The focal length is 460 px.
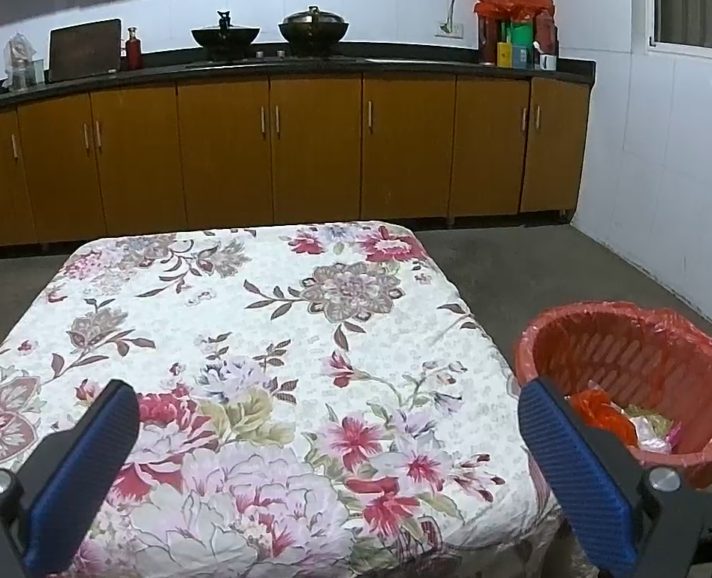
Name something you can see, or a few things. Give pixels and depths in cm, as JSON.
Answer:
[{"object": "basket", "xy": [634, 368], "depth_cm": 52.5}, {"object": "floral cloth", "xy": [243, 368], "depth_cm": 42.5}]

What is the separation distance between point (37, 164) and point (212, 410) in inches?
73.00

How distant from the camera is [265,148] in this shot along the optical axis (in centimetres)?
178.2

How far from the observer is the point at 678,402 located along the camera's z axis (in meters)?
0.464

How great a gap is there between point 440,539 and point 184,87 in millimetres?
1794

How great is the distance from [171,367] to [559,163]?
2.137 m

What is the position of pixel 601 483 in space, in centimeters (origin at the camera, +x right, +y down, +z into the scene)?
(4.7, 3.8, 7.4)

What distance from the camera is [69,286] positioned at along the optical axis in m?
0.552

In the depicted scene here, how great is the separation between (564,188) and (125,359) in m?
2.216

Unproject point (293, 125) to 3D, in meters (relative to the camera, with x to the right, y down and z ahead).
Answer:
(-0.249, -0.655, 1.762)

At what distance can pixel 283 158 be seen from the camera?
181.6cm

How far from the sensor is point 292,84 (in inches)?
66.38

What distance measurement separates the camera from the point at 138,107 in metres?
1.597

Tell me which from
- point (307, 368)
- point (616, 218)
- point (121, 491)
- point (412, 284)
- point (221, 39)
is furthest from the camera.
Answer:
point (616, 218)

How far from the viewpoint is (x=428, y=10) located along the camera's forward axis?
2.113 metres

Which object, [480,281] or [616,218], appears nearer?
[480,281]

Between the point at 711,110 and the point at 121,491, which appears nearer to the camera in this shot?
the point at 121,491

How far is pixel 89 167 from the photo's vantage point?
1.655 m
